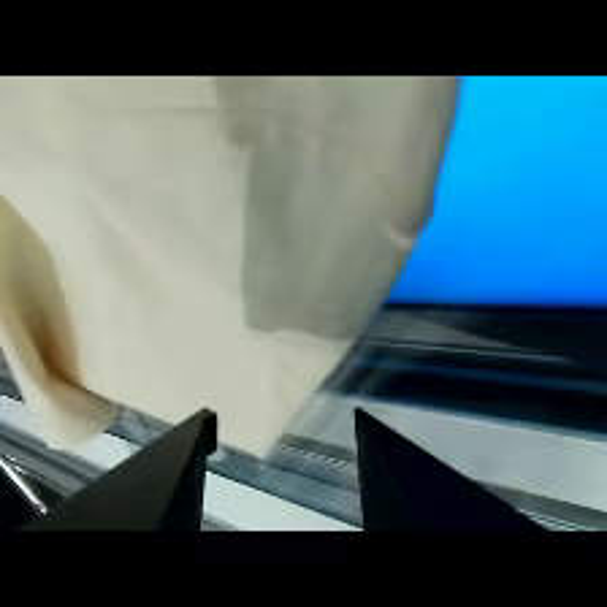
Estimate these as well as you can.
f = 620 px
depth of the spot at (527, 505)
A. 0.02 meters
B. 0.19 meters
C. 0.09 meters
D. 0.04 meters
B.
How far away does the spot at (583, 220) sit from the point where this was shot?
A. 0.04 meters
B. 0.07 meters
C. 0.13 meters
D. 0.22 meters
C.
Distance from the spot at (532, 429) to the spot at (169, 491)?
A. 0.10 meters
B. 0.05 meters
A.
Does the spot at (375, 169) fall at a range of less than 0.34 meters from the camera?
A. Yes
B. No
A.
how far behind the spot at (169, 491), depth-wise, is the spot at (396, 359)?
A. 0.07 meters
B. 0.04 meters
C. 0.18 meters
D. 0.11 meters
A.
Say whether the spot at (532, 429) sits closer to the lens than the spot at (378, 451) does.
A. Yes
B. No
B.
